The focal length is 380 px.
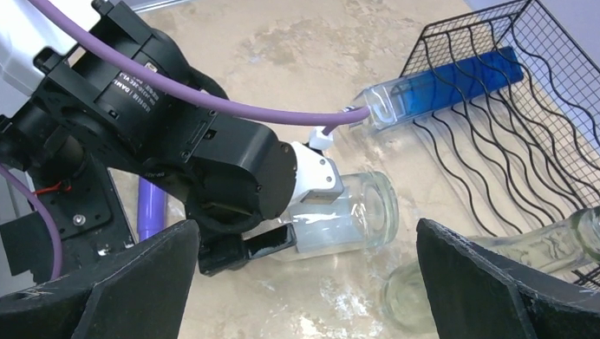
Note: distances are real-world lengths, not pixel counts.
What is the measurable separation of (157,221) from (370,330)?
28.8 cm

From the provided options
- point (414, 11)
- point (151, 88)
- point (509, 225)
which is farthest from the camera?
point (414, 11)

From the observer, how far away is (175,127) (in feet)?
0.842

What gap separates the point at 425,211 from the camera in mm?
527

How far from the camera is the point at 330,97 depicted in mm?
595

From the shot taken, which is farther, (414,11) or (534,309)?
(414,11)

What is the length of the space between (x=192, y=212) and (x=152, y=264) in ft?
0.702

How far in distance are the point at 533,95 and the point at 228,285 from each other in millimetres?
594

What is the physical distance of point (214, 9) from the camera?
2.128ft

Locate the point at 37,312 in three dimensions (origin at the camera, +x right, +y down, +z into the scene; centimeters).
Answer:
(-4.4, 2.4, 6.3)

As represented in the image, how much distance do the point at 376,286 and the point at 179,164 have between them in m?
0.323

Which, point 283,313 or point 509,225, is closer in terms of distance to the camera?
point 283,313

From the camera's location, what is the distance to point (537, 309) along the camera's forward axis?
69 mm

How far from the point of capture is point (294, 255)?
0.476m

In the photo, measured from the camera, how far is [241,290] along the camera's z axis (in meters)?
0.451

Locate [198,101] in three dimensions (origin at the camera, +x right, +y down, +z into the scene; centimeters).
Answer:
(-5.7, -3.8, 21.3)

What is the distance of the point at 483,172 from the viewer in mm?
566

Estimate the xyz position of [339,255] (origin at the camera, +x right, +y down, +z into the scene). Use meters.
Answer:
(0.051, 0.111, 0.483)

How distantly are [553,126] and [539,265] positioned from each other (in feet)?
1.588

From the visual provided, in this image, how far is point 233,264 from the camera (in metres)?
0.367

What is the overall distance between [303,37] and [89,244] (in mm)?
449

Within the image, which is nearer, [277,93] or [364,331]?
[364,331]

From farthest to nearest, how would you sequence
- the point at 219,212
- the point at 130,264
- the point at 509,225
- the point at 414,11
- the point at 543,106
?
1. the point at 414,11
2. the point at 543,106
3. the point at 509,225
4. the point at 219,212
5. the point at 130,264
